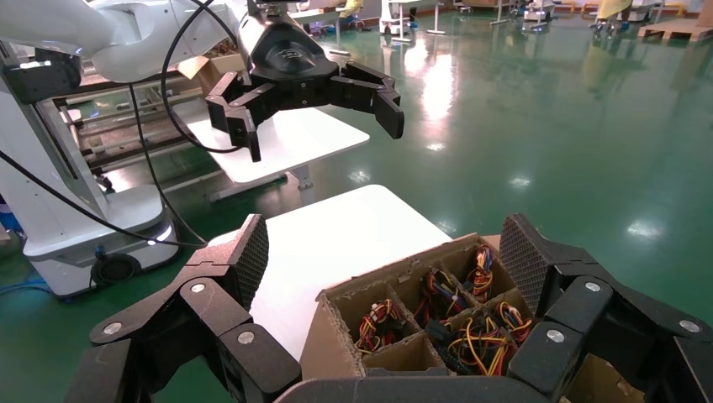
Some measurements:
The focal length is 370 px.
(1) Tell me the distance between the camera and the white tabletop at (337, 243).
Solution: about 96.0 centimetres
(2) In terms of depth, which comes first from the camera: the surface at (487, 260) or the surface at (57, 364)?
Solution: the surface at (487, 260)
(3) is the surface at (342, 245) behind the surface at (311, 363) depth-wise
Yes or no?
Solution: yes
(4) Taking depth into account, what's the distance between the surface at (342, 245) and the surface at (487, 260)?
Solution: about 52.2 centimetres
